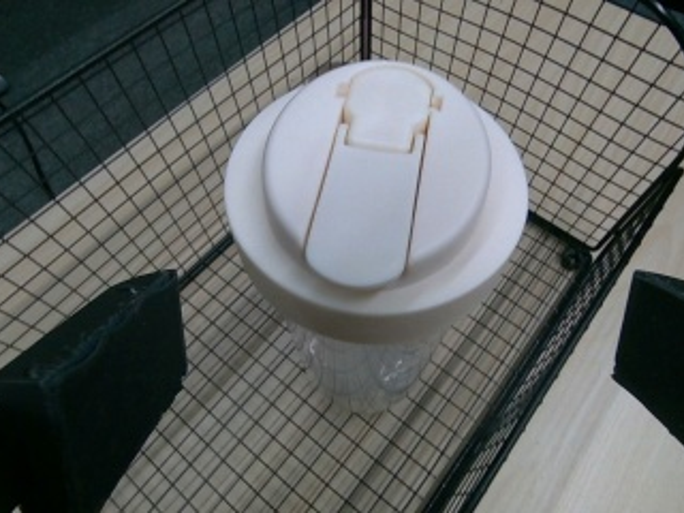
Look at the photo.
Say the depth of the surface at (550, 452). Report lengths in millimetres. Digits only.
259
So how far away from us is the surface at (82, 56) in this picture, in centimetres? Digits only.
139.9
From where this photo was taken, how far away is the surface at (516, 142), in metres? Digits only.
0.366
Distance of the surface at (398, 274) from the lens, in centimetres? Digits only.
10.8
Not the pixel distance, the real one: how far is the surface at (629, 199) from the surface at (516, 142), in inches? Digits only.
3.7
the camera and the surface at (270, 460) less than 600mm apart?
Yes
